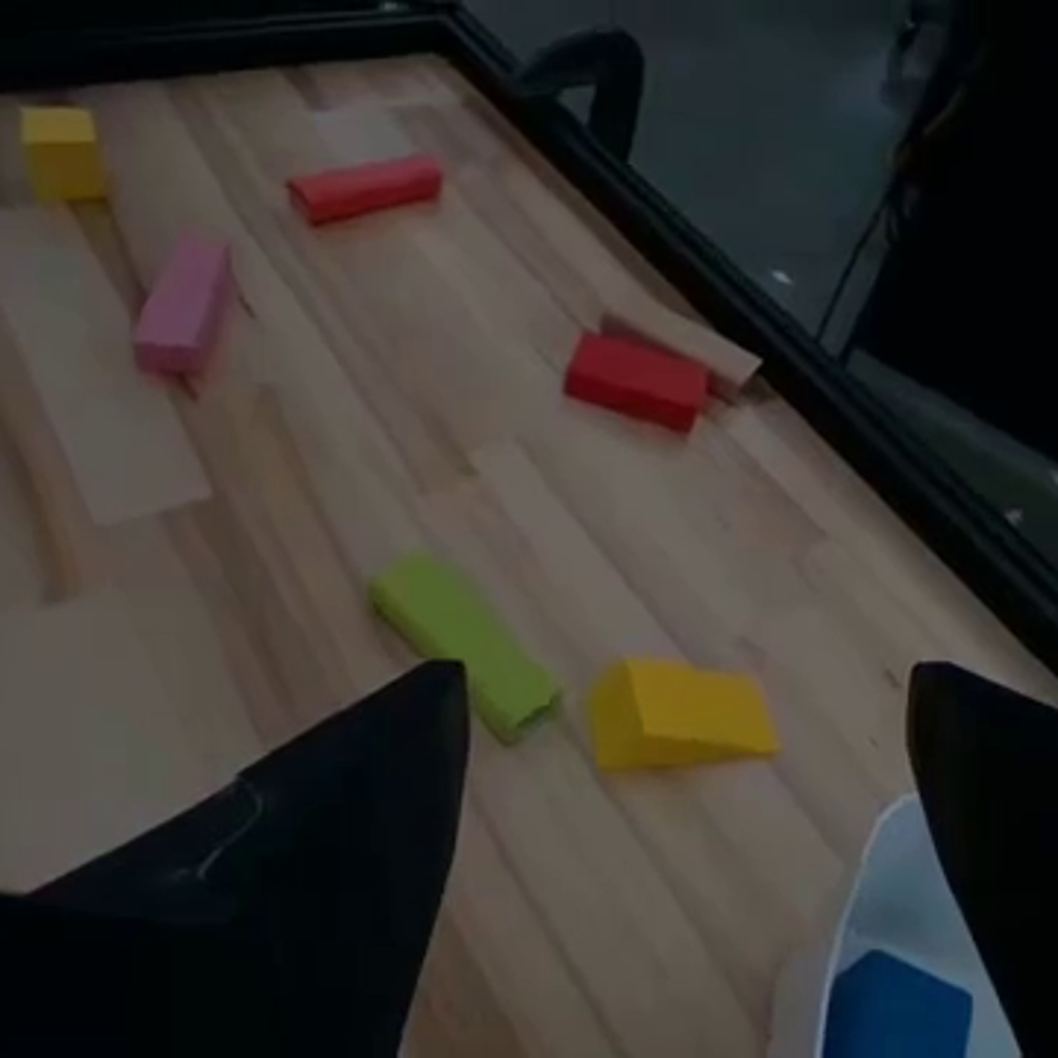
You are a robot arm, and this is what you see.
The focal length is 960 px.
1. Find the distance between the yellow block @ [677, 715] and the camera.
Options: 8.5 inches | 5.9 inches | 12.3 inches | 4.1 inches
12.3 inches
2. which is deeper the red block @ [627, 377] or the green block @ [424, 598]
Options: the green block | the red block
the red block
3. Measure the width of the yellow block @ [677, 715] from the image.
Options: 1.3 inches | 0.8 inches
1.3 inches
